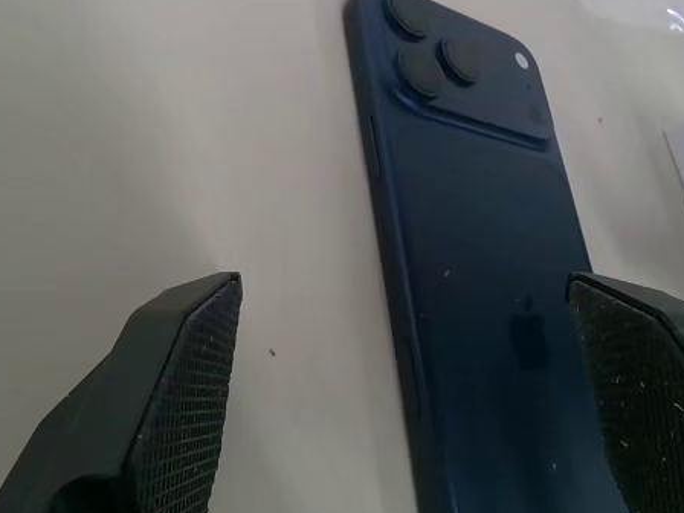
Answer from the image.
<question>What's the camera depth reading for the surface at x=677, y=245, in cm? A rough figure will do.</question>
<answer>Approximately 23 cm.</answer>
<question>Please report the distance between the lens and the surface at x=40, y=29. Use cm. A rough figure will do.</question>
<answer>Approximately 11 cm.</answer>
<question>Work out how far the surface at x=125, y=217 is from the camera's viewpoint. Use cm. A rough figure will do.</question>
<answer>Approximately 11 cm.</answer>
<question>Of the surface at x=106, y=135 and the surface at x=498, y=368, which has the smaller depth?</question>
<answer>The surface at x=106, y=135.</answer>
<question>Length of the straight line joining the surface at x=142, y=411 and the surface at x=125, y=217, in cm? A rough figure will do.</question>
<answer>Approximately 5 cm.</answer>
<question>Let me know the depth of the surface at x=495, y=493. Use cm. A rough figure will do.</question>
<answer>Approximately 13 cm.</answer>
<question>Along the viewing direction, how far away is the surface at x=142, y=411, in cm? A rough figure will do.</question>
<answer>Approximately 6 cm.</answer>
